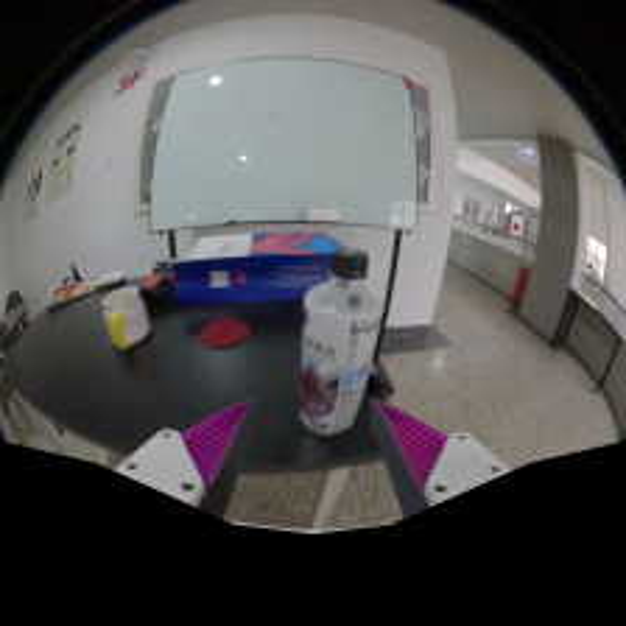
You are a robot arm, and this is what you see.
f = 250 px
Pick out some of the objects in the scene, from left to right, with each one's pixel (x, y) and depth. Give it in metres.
white mug: [127, 325], 0.330 m
red round coaster: [224, 333], 0.410 m
blue cardboard box: [255, 266], 0.513 m
glass whiteboard: [280, 138], 0.814 m
plastic bottle: [342, 317], 0.179 m

